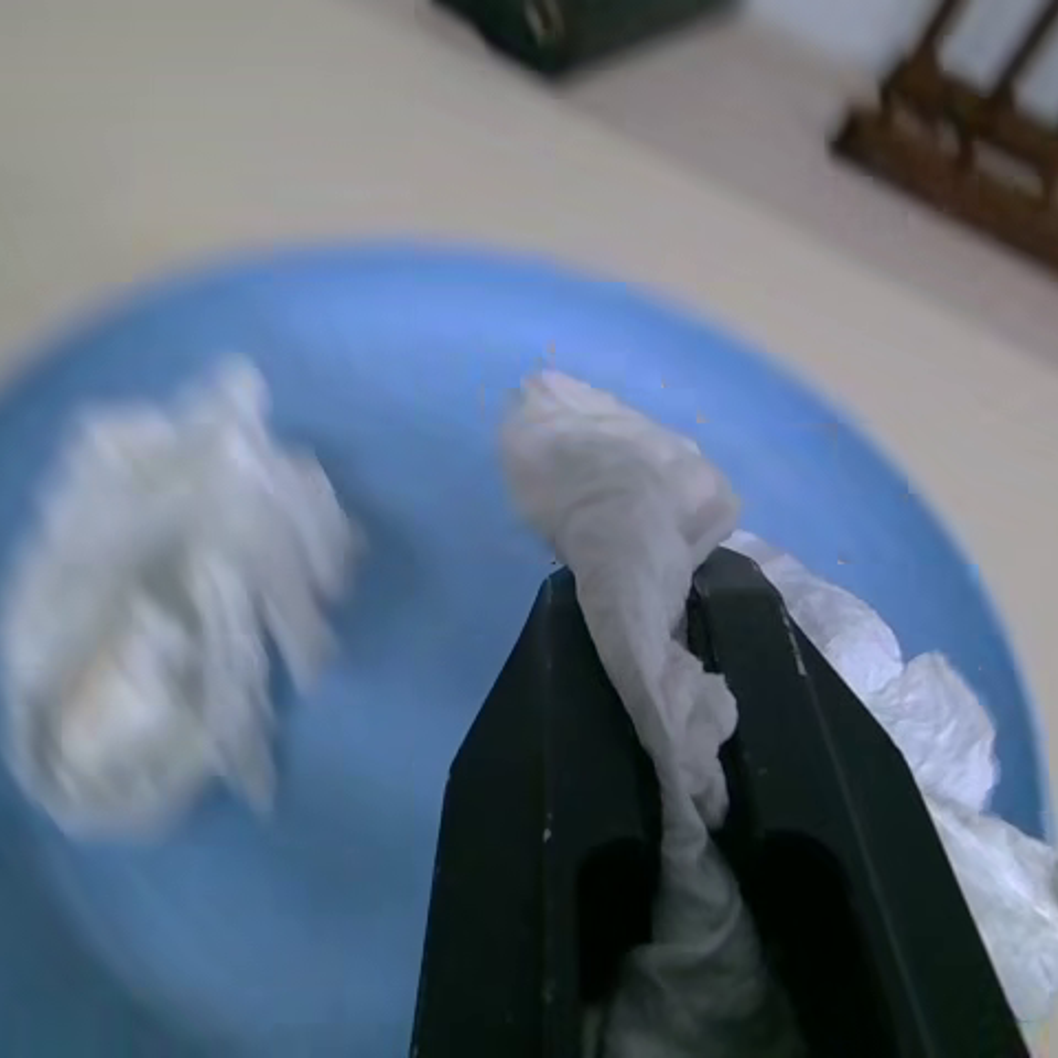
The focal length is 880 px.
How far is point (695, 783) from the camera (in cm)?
6.2
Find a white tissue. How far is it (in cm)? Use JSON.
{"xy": [137, 583], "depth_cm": 13.7}
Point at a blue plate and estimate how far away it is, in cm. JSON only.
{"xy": [243, 935], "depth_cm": 12.5}
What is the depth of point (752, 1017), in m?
0.060
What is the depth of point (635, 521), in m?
0.080
